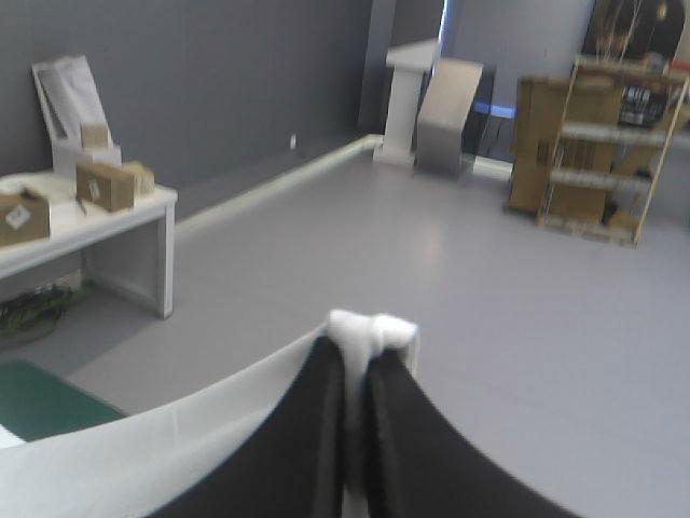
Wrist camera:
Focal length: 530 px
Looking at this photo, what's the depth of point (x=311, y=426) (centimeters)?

It's 8.1 cm away.

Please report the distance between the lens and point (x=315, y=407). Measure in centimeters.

I'd say 8.7 cm.

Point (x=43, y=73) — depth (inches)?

Roughly 98.5 in from the viewpoint.

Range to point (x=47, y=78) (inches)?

It's roughly 99.0 in from the lens.

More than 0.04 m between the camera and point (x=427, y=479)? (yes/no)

Yes

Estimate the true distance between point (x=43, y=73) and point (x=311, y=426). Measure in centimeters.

Just about 289.8 cm.

